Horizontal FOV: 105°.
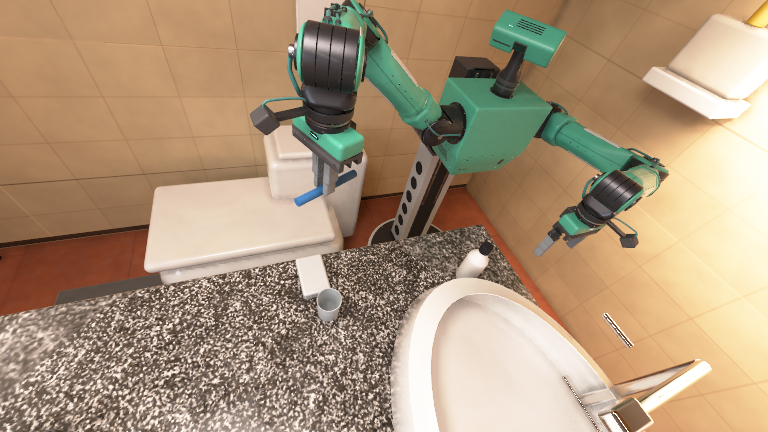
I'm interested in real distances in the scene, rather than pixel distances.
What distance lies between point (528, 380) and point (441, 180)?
2.947 feet

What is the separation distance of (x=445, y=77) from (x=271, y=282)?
1538 millimetres

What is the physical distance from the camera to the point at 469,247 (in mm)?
1104

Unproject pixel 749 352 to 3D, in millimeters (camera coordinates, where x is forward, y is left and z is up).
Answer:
(1208, -1479, -553)

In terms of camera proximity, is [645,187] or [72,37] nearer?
[645,187]

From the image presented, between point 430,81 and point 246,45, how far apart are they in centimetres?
99.4

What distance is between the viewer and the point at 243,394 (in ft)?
2.24

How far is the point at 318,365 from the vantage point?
75.2cm

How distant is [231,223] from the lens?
4.755 ft

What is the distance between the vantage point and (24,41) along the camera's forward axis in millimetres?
1067

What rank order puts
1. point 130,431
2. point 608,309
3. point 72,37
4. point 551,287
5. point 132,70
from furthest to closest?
point 551,287, point 608,309, point 132,70, point 72,37, point 130,431

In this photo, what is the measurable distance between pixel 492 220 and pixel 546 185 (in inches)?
23.39

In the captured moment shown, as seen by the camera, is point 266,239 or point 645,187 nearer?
point 645,187

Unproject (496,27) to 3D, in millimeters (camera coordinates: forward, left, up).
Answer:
(828, -312, 523)

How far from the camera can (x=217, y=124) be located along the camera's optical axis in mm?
1528

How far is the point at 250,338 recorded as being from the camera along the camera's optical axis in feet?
2.50

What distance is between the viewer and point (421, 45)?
1585 mm

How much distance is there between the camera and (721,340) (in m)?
1.28

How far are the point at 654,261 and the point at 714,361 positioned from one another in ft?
1.51

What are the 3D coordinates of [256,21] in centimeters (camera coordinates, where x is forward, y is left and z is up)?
(125.8, 53.8, 82.0)

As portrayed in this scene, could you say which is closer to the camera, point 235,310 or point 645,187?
point 645,187

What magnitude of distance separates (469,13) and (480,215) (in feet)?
4.88

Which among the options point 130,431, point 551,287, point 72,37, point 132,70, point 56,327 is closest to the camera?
point 130,431
